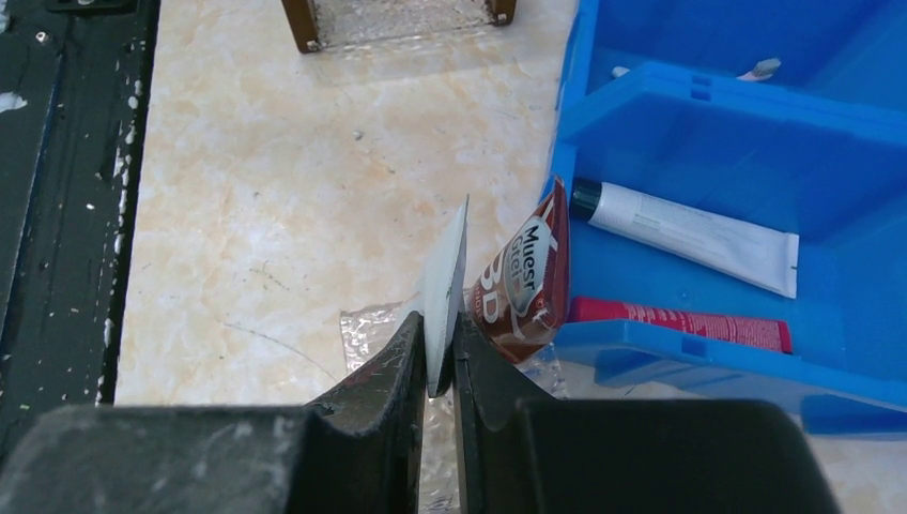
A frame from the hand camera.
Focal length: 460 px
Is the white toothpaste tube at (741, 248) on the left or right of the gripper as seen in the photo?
right
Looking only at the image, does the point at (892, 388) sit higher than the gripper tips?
no
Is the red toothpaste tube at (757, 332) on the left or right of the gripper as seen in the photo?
right
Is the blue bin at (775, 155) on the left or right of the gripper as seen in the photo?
right
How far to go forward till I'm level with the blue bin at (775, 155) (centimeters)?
~14.0 cm
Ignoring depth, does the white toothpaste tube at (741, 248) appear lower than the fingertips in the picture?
no
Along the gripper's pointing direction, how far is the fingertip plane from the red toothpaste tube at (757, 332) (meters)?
~0.074 m
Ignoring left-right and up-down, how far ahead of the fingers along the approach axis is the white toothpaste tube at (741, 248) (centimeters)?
~13.0 cm
